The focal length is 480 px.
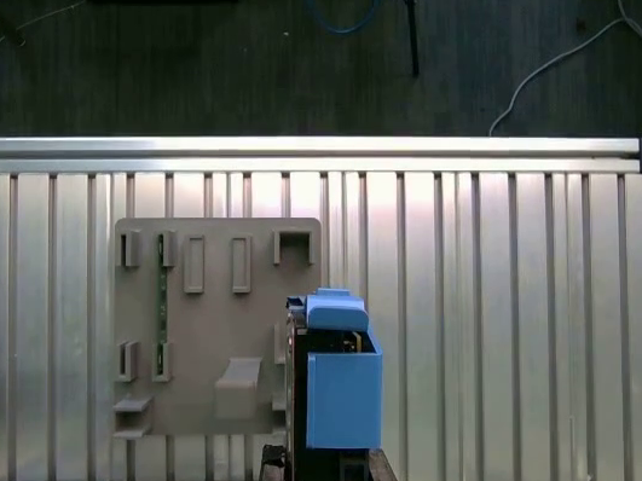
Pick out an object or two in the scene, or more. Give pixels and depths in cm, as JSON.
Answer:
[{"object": "disk", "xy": [342, 386], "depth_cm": 11.7}, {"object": "grey holder plate", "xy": [200, 331], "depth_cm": 46.7}]

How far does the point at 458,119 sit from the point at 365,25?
0.373m

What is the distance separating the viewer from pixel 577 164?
0.522 meters

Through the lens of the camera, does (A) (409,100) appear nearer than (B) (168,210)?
No

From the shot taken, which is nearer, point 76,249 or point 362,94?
point 76,249

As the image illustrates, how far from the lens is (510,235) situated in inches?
20.19

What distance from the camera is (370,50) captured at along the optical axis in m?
1.380

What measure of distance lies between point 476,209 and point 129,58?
1173 mm

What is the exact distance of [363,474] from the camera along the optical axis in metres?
0.121

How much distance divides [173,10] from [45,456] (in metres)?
1.253

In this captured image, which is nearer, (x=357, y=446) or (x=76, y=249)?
(x=357, y=446)

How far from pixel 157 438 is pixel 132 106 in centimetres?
108.6

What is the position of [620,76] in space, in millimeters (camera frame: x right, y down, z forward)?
(867, -472, 1439)

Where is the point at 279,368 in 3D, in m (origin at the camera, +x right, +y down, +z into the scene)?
(-0.041, 0.128, 0.473)

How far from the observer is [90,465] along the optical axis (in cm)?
45.6

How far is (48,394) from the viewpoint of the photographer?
458 mm

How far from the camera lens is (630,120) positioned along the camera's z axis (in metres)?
1.432

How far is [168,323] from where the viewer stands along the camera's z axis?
46.5 centimetres
